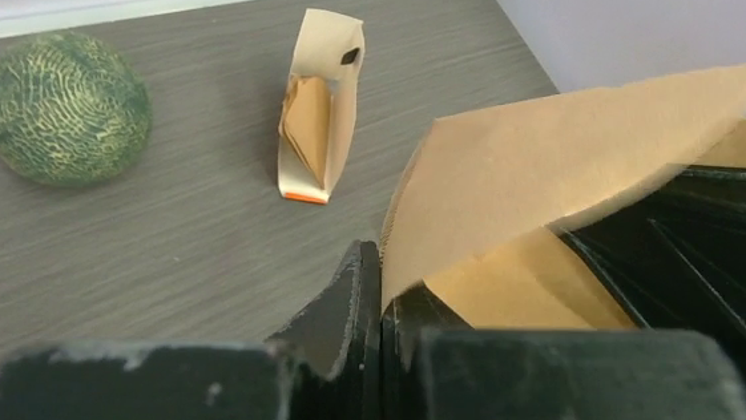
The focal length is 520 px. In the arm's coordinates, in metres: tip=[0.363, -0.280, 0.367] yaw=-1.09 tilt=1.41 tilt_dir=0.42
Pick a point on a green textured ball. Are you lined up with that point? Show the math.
Green textured ball: pixel (65, 106)
Spot straight below the gripper: (379, 256)
Offset right in the image ≈ -0.153 m
Offset up in the image ≈ 0.179 m
Image right, in the arm's axes = (cos(yaw), sin(yaw)) = (cos(-1.09), sin(-1.09)) = (0.462, -0.887)
Image up, in the arm's axes = (-sin(yaw), cos(yaw)) = (0.887, 0.462)
Move = offset right × image right + offset up × image up = -0.153 × (0.462, -0.887) + 0.179 × (0.887, 0.462) = (0.088, 0.218) m
Goal = tip + move = (0.363, -0.280) + (0.088, 0.218) = (0.451, -0.062) m
Distance to move = √(0.088² + 0.218²) = 0.235 m
Lined up (within 0.02 m)? 0.235 ≥ 0.02, so no
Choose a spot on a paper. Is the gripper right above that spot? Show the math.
Paper: pixel (319, 104)
Spot straight below the gripper: (379, 256)
Offset right in the image ≈ 0.043 m, after correcting for the viewing angle (in raw pixels, the point is left of the landing spot)
Offset up in the image ≈ 0.279 m
Image right, in the arm's axes = (cos(yaw), sin(yaw)) = (cos(-1.09), sin(-1.09)) = (0.462, -0.887)
Image up, in the arm's axes = (-sin(yaw), cos(yaw)) = (0.887, 0.462)
Move = offset right × image right + offset up × image up = 0.043 × (0.462, -0.887) + 0.279 × (0.887, 0.462) = (0.267, 0.091) m
Goal = tip + move = (0.363, -0.280) + (0.267, 0.091) = (0.630, -0.189) m
Distance to move = √(0.267² + 0.091²) = 0.282 m
Lined up (within 0.02 m)? 0.282 ≥ 0.02, so no
